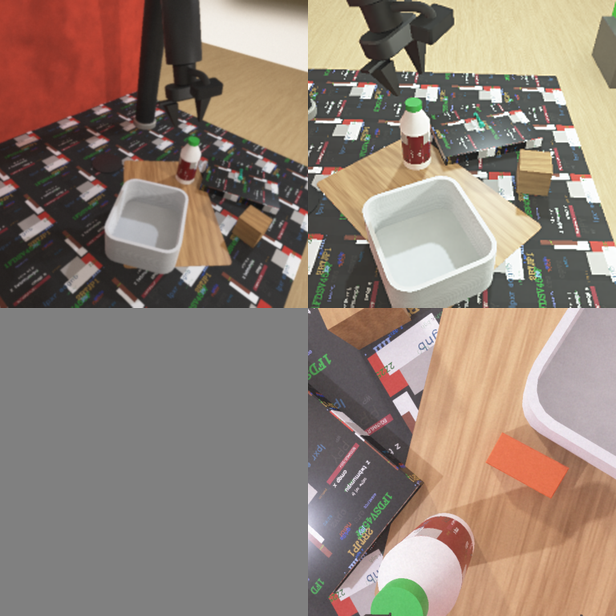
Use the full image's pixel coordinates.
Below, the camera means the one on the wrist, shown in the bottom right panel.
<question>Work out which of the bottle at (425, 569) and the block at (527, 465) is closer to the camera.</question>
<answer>The bottle.</answer>
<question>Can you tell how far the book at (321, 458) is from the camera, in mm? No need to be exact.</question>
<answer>316 millimeters.</answer>
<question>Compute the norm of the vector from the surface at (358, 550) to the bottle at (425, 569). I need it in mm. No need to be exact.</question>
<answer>130 millimeters.</answer>
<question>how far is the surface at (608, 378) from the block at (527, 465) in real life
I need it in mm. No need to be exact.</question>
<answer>102 millimeters.</answer>
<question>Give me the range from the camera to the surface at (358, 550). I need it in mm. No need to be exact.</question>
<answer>315 millimeters.</answer>
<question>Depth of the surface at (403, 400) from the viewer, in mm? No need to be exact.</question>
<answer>326 millimeters.</answer>
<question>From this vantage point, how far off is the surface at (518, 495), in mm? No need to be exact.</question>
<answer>315 millimeters.</answer>
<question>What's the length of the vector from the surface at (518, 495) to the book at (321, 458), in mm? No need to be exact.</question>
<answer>186 millimeters.</answer>
